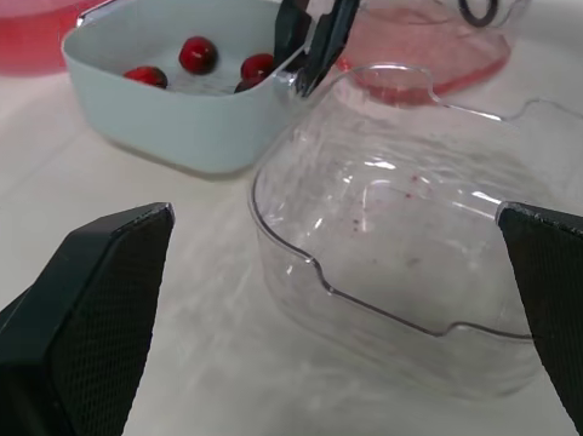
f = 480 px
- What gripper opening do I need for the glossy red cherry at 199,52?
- about 2.9 centimeters
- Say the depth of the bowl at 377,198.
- about 30.2 centimeters
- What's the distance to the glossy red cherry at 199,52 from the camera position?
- about 38.5 centimeters
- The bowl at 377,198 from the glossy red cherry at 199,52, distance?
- about 19.2 centimeters
